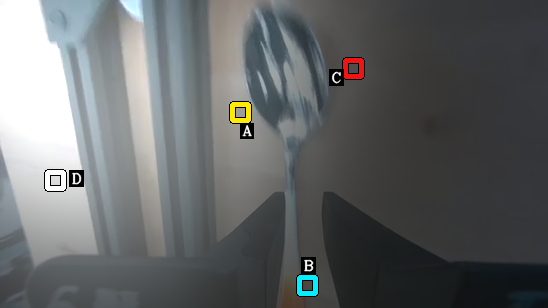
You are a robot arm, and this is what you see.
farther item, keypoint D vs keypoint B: keypoint D
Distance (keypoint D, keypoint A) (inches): 6.4
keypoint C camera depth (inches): 4.2
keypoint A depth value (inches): 5.2
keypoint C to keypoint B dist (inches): 4.3
